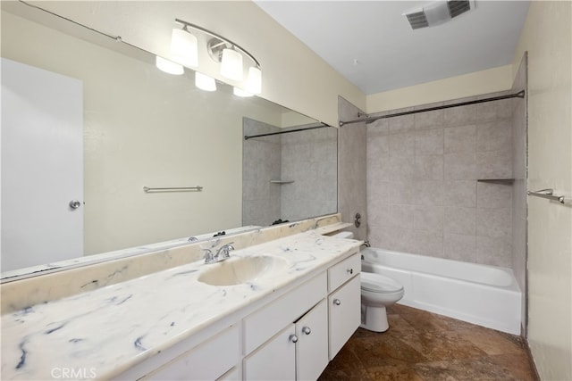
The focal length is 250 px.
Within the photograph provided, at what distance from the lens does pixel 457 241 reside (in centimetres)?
269

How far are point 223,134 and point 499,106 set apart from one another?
2.75 meters

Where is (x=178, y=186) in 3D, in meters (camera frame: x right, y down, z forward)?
(-0.55, -0.02, 1.27)

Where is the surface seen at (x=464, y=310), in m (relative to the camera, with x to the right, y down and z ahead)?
(1.59, 1.07, 2.21)

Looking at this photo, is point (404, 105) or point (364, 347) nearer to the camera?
point (364, 347)

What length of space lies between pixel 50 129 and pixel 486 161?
10.9 feet

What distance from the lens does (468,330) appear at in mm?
2062

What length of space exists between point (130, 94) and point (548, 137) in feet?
6.91

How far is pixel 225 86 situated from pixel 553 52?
67.7 inches

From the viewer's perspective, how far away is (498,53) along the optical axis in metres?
2.23

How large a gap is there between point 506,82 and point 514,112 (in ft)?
1.24

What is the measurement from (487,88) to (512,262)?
1.76 meters

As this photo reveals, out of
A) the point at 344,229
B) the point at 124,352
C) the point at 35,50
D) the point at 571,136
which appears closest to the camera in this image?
the point at 124,352

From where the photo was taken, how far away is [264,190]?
1796 millimetres

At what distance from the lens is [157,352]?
0.59m

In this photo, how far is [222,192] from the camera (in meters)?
1.49

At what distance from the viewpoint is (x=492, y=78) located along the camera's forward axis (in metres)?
2.50

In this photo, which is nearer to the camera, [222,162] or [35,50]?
[35,50]

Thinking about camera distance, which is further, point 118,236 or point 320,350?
point 320,350

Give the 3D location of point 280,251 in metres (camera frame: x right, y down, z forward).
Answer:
(-0.04, 0.37, 1.49)

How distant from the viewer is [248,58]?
1.59 meters

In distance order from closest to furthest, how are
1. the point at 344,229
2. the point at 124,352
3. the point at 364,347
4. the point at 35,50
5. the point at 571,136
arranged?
the point at 124,352 → the point at 35,50 → the point at 571,136 → the point at 364,347 → the point at 344,229

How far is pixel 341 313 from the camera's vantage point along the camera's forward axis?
1.47m
